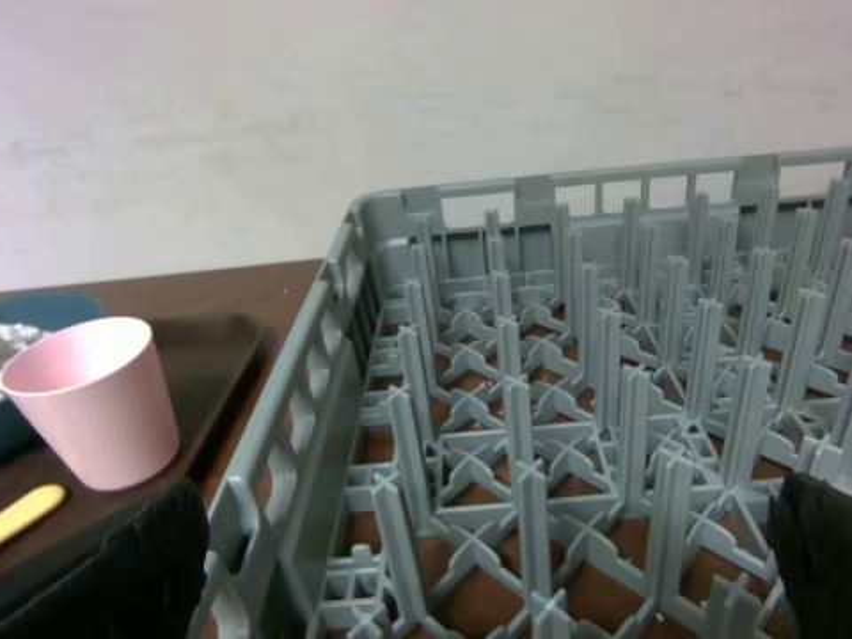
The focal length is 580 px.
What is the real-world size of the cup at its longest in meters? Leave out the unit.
0.100

